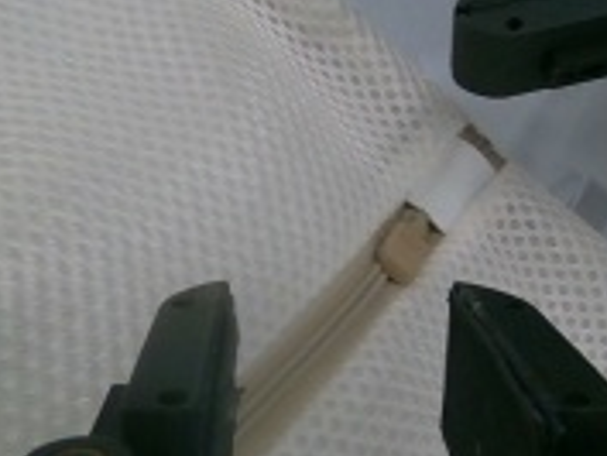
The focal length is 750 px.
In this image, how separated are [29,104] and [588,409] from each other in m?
0.129

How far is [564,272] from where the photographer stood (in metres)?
0.186

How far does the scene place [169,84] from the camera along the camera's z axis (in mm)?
174

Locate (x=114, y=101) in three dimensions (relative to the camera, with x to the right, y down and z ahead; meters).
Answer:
(-0.042, -0.028, 0.167)

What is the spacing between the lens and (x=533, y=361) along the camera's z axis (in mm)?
80

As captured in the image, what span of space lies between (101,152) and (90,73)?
0.064 ft

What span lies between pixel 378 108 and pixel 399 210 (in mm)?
27

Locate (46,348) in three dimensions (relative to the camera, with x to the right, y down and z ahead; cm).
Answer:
(-4.9, 2.3, 13.7)

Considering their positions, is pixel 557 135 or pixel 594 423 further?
pixel 557 135

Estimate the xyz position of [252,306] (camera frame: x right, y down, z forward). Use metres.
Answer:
(-0.011, 0.017, 0.159)

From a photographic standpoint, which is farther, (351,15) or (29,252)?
(351,15)

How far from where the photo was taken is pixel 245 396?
0.149 metres

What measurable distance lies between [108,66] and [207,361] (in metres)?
0.107

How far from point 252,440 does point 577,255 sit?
3.75 inches

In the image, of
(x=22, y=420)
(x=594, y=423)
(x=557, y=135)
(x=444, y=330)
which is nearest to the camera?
(x=594, y=423)

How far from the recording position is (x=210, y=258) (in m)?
0.160

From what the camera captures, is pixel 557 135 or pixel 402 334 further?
pixel 557 135

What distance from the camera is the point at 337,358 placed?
0.529ft

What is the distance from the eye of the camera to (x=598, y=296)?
0.184 meters

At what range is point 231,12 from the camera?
0.190 m

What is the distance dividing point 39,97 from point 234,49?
50mm

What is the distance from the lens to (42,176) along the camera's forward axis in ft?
0.498

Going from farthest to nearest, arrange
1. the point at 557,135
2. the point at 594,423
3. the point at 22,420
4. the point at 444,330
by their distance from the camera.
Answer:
the point at 557,135 > the point at 444,330 > the point at 22,420 > the point at 594,423
